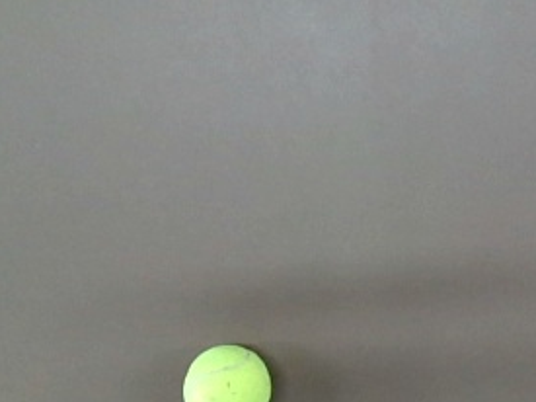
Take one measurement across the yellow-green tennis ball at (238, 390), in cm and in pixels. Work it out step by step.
Physical size ≈ 6.4 cm
Opposite edges: (184, 390), (269, 390)
Apparent size = 269 - 184 = 85 px
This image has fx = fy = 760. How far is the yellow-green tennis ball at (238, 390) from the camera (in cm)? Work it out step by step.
Depth = focal length · physical size / apparent size = 760 · 6.4 / 85 = 57.2 cm
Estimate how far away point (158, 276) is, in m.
0.605
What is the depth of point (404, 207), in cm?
59.3
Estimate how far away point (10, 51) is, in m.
0.592
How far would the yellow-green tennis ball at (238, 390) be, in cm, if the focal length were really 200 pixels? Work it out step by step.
Depth = focal length · physical size / apparent size = 200 · 6.4 / 85 = 15.1 cm
